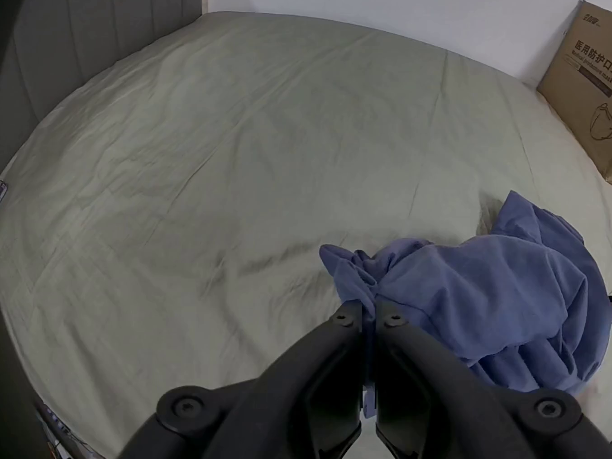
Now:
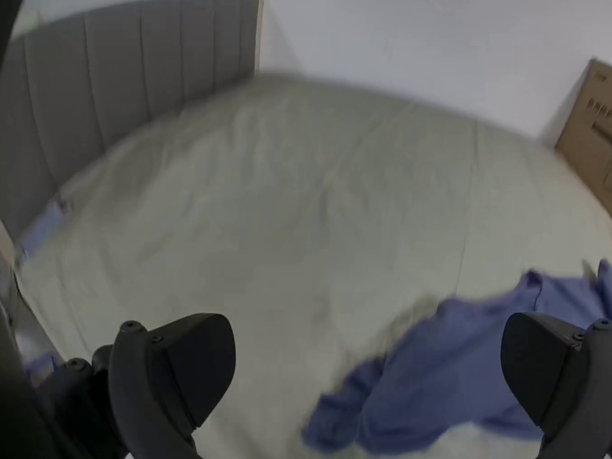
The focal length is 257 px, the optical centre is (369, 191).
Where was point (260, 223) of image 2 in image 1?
[161, 173]
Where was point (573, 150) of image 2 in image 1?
[557, 94]
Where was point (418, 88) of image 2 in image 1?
[381, 19]
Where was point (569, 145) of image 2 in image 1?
[552, 87]
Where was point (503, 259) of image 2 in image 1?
[469, 207]
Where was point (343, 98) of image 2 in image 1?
[293, 30]
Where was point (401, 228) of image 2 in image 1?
[332, 167]
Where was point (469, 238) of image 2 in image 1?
[424, 180]
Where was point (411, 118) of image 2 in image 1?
[368, 47]
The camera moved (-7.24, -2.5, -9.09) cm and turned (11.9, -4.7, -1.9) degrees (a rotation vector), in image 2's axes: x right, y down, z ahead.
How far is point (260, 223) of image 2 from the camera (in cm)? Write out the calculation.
In image 1: (161, 173)
Lens distortion: too large to triangulate
Depth ≈ 36.1 cm
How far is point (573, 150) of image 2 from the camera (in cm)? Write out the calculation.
In image 1: (557, 94)
Lens distortion: too large to triangulate
Depth ≈ 91.4 cm
